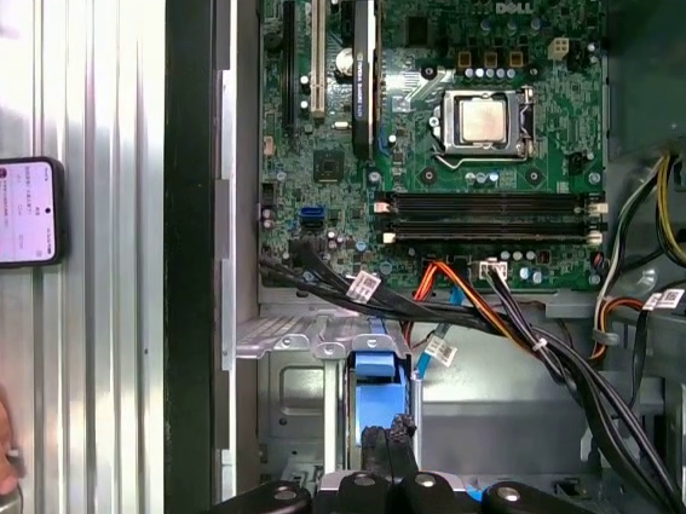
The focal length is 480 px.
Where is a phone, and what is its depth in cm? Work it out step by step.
Pixel: (16, 224)
Opposite edges: (17, 159), (17, 266)
Span in the image = 266 - 159 = 107 px
Actual span ≈ 7.9 cm
Depth = focal length × actual span / span in the image = 480 × 7.9 / 107 = 35.4 cm
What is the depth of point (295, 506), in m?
0.103
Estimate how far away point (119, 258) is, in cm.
35.9
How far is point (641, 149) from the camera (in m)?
0.310
